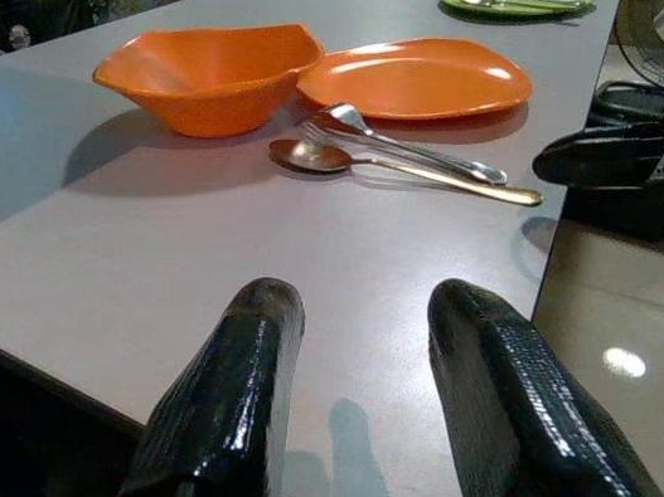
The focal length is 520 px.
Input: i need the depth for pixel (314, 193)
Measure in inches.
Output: 13.6
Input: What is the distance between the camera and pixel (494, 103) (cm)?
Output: 41.0
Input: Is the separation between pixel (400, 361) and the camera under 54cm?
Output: Yes
